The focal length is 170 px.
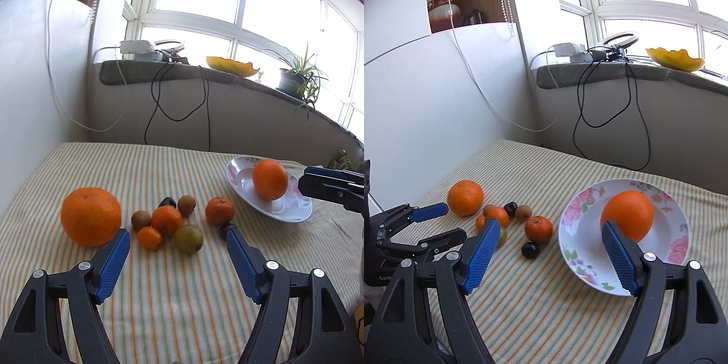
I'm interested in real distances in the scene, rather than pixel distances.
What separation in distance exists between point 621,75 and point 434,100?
0.49 metres

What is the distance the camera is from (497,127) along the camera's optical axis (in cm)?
52.7

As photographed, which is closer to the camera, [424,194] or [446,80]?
[446,80]

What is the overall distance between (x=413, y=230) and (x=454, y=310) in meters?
0.38

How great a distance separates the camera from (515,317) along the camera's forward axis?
0.16 meters

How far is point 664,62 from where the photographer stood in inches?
11.44

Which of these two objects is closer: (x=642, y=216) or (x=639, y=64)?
(x=642, y=216)

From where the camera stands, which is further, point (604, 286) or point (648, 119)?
point (648, 119)

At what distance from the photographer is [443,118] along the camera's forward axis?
379mm

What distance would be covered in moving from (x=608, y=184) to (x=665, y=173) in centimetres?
34.2

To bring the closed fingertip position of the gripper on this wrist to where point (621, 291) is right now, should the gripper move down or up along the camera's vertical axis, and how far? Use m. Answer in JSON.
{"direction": "down", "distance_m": 0.081}

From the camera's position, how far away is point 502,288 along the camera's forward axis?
191 mm

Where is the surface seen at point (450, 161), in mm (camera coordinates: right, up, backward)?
(-273, 55, -437)

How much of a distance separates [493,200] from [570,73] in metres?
0.42

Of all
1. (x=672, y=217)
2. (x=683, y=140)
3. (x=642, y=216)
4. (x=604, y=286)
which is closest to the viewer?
(x=604, y=286)

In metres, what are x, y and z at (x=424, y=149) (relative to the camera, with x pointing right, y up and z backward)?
(-0.316, 0.083, -0.364)

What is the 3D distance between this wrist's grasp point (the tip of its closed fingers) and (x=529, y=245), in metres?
0.11

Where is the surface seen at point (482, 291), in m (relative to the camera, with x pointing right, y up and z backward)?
(-0.086, -0.148, -0.188)

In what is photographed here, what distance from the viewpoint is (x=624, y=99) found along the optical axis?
0.40 meters

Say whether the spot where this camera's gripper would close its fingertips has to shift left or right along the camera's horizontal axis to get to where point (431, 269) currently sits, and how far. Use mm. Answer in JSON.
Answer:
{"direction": "left", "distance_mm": 59}

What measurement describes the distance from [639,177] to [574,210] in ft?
0.52

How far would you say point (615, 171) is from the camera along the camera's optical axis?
0.32 meters

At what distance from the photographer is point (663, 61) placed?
0.945ft

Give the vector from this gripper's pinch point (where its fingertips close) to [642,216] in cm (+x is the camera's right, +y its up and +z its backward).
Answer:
(10.6, -0.7, -4.1)

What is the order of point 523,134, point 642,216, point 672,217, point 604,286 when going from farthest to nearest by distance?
point 523,134
point 672,217
point 642,216
point 604,286

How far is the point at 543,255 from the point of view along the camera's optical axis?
8.79 inches

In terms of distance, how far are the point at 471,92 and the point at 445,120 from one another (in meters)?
0.11
